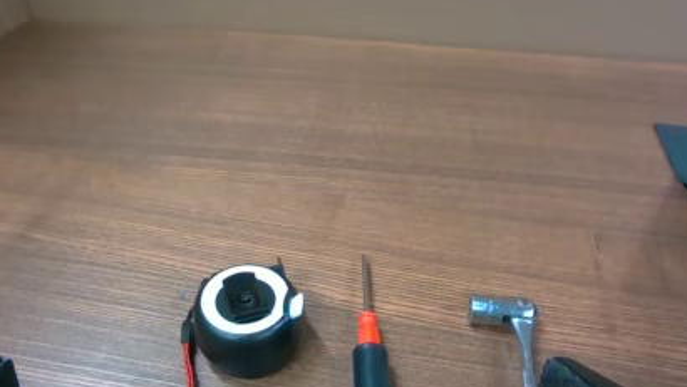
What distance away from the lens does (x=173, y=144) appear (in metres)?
0.437

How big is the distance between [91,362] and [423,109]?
1.116ft

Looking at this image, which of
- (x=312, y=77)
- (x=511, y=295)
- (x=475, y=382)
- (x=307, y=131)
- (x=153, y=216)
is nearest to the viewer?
(x=475, y=382)

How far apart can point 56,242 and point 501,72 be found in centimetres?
43.1

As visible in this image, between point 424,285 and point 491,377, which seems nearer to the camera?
point 491,377

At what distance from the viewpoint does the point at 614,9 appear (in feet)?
1.831

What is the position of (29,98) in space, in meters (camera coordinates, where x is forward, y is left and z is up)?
(0.499, 0.307, 0.094)

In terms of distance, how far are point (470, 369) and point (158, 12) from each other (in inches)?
21.68

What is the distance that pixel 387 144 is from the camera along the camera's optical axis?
1.458 feet

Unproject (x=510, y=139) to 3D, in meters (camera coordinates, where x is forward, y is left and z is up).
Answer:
(0.455, -0.133, 0.043)

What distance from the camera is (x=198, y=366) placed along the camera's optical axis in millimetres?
274

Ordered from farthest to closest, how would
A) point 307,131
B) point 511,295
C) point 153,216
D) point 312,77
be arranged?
point 312,77 > point 307,131 > point 153,216 > point 511,295

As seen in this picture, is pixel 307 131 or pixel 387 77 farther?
pixel 387 77

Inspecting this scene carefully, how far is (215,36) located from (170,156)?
0.828 feet

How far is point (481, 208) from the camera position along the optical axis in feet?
1.264

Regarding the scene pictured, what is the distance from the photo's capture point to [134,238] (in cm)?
34.7

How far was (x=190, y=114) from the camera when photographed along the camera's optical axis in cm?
47.8

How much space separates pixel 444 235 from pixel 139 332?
19.7cm

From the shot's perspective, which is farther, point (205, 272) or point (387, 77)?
point (387, 77)

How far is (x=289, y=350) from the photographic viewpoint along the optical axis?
0.275 metres

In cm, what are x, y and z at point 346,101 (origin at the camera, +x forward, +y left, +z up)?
(50.2, -0.1, 8.4)

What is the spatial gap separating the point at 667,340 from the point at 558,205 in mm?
113

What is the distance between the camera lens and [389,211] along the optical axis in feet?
1.243
